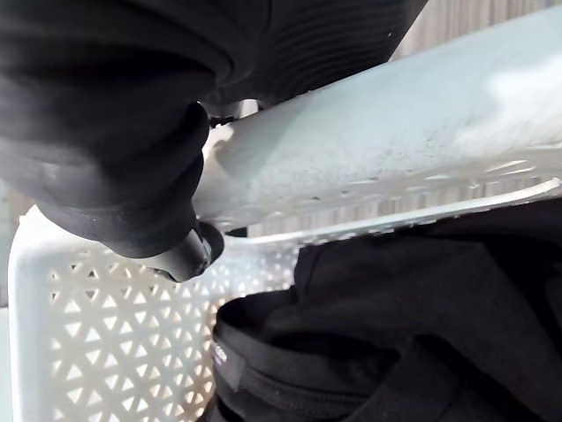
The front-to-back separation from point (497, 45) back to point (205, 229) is 4.9 centimeters.
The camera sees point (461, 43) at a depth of 5.0 centimeters.
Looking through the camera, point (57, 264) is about 8.9 centimeters away.
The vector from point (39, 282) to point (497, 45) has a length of 13.2 centimeters.
